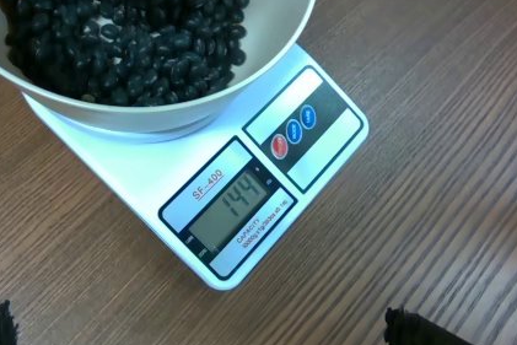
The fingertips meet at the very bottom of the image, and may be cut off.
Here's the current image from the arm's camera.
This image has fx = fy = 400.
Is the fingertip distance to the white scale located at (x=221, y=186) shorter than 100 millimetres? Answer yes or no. no
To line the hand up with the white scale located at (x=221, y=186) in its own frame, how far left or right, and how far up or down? right by 7 millimetres; down by 30 millimetres
